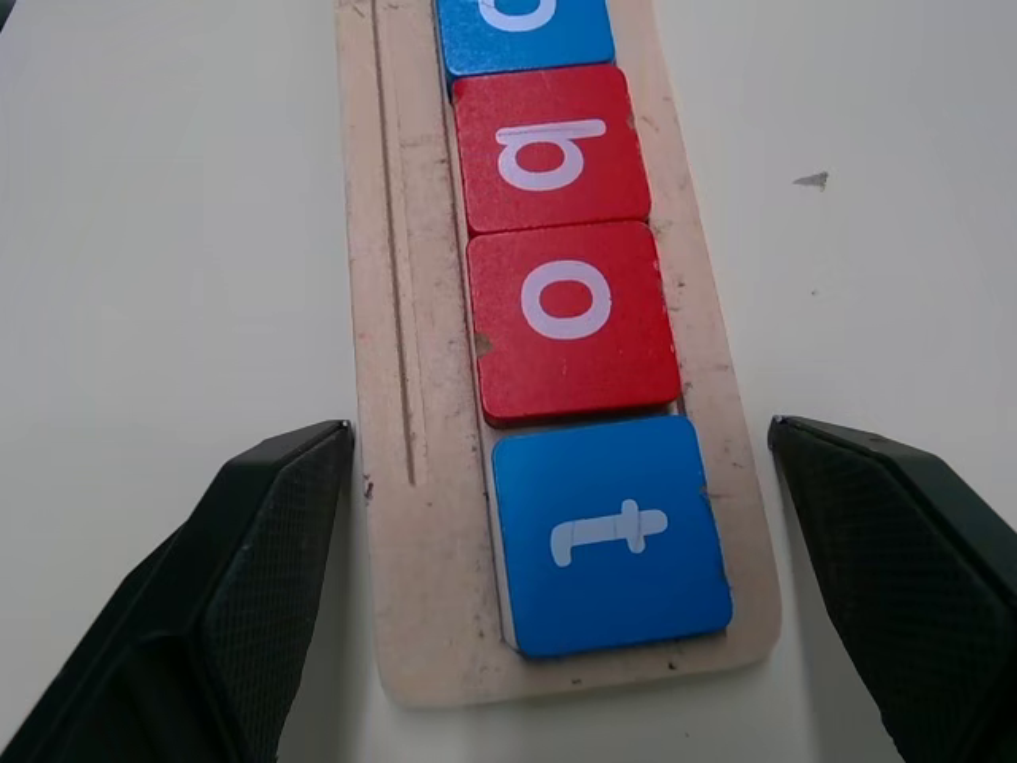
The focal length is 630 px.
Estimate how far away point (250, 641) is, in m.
0.065
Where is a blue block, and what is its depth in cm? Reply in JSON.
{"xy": [633, 576], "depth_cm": 8.6}
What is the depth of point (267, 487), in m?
0.072
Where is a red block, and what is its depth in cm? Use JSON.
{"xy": [549, 142], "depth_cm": 10.6}
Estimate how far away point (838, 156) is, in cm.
12.7
